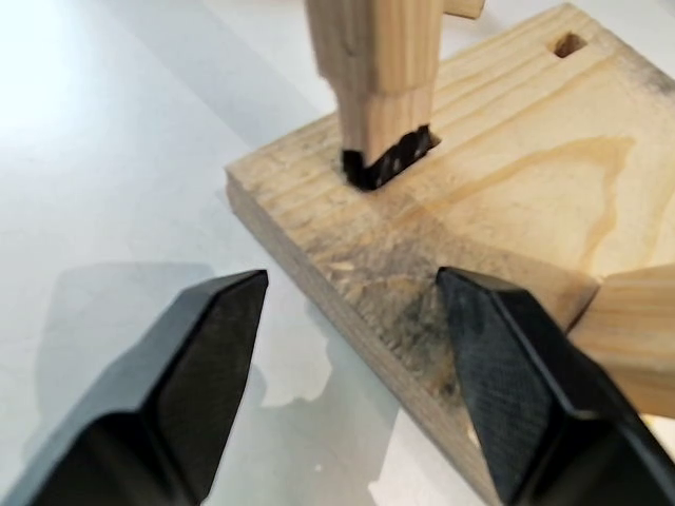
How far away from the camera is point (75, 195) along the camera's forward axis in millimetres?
131

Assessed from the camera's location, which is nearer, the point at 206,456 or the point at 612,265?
the point at 206,456

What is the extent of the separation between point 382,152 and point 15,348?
0.141 meters

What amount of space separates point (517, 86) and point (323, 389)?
0.524 ft

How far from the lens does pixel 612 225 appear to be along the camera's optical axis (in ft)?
0.400

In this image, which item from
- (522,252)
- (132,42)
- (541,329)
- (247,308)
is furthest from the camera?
(132,42)

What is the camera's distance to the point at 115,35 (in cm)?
17.4

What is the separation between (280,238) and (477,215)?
72 millimetres

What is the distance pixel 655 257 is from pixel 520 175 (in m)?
0.058

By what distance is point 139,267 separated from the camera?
0.124m

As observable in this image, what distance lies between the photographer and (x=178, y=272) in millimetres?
126

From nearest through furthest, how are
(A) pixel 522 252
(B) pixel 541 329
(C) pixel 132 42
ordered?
(B) pixel 541 329, (A) pixel 522 252, (C) pixel 132 42

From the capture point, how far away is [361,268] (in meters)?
0.103

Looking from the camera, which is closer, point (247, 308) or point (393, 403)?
point (247, 308)

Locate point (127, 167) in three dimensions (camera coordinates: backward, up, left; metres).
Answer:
(-0.141, 0.044, 0.094)

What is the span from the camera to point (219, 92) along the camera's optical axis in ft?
0.550

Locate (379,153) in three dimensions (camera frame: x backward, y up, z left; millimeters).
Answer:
(-110, 40, -13)

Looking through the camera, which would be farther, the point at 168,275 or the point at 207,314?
the point at 168,275

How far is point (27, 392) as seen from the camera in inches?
4.02

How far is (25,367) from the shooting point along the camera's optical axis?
10.5cm

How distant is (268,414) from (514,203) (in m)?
0.117

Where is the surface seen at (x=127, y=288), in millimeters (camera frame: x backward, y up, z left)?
(-120, -7, 81)

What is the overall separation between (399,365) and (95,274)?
0.379 ft
